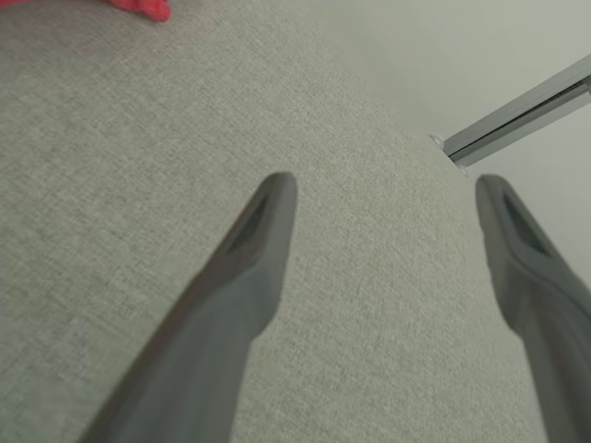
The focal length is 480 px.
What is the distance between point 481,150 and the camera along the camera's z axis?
71.4cm

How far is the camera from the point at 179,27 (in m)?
0.249

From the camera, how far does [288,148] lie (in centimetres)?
26.4

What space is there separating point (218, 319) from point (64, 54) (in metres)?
0.168

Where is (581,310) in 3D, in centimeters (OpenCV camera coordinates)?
(4.2, 1.4, 6.6)

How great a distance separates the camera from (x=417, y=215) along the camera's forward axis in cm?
32.6

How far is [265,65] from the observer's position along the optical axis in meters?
0.284

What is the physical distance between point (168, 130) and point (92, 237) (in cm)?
5.9

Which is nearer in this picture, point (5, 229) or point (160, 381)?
point (160, 381)

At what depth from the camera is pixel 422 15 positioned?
0.604 m

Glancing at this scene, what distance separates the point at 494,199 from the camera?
88mm

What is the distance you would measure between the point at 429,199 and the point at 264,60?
15.7cm

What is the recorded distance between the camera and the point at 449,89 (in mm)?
663

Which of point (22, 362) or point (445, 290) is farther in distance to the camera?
point (445, 290)

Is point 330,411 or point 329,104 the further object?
point 329,104

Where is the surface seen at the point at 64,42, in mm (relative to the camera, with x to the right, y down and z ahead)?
(-92, -72, 203)

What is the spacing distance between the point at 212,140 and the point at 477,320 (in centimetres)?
21.0

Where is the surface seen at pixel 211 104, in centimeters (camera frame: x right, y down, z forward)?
(-4.1, -5.7, 24.0)

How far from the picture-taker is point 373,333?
0.811 feet

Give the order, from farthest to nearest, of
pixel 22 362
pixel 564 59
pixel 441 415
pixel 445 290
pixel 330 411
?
pixel 564 59
pixel 445 290
pixel 441 415
pixel 330 411
pixel 22 362

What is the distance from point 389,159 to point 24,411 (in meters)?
0.248

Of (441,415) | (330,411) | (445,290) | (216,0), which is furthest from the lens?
(445,290)

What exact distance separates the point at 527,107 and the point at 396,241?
47.9 centimetres
